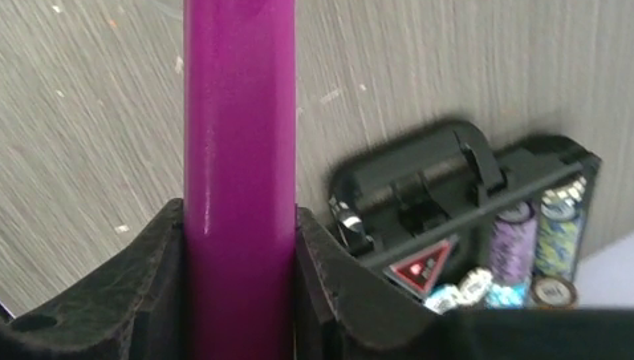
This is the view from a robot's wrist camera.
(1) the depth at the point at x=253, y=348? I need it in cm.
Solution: 11.1cm
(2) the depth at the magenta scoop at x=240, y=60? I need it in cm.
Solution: 10.9cm
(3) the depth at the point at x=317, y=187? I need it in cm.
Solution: 44.9cm
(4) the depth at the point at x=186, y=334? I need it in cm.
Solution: 11.0cm
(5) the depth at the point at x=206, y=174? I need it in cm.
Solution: 10.9cm
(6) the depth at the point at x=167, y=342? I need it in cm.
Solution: 9.3cm
